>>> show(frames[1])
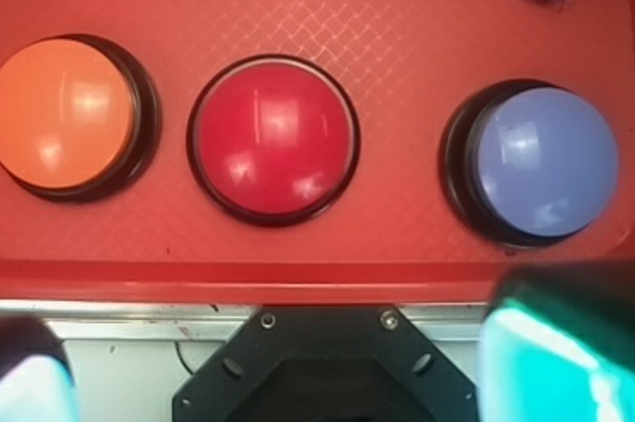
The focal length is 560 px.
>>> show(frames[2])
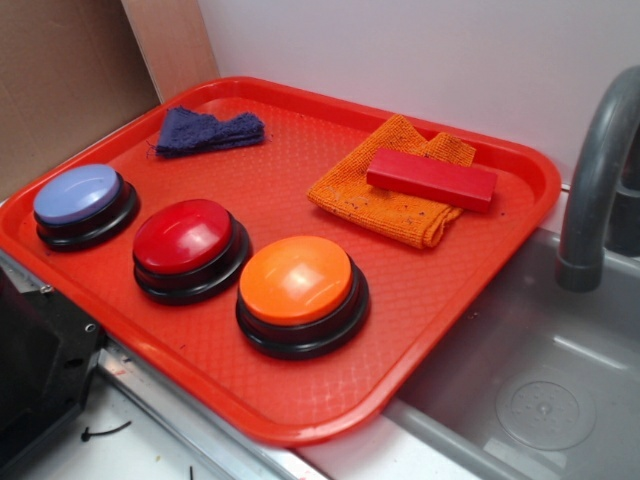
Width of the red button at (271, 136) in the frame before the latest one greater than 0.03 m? Yes.
